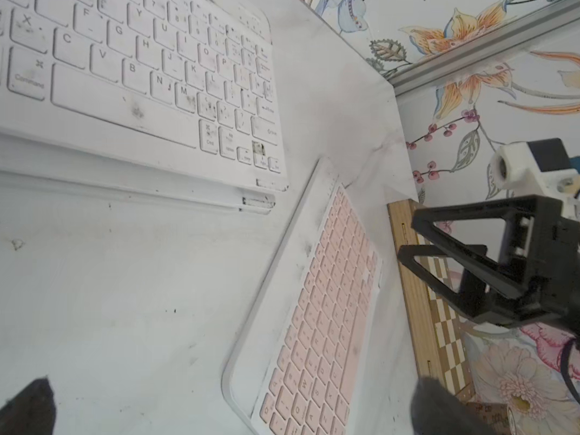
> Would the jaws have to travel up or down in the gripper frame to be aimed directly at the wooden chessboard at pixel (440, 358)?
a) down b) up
a
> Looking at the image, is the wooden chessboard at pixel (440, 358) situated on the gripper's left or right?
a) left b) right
b
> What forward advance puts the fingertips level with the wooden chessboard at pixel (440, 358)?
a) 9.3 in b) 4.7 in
a
